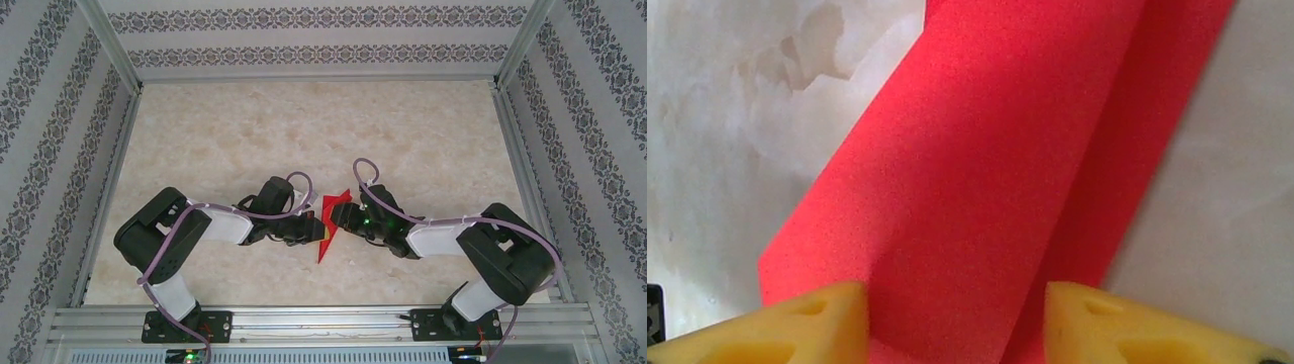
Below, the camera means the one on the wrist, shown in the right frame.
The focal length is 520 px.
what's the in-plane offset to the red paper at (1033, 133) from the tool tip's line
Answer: 1.4 cm to the right, then 2.8 cm up
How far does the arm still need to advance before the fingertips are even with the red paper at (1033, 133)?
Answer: ~1.3 cm
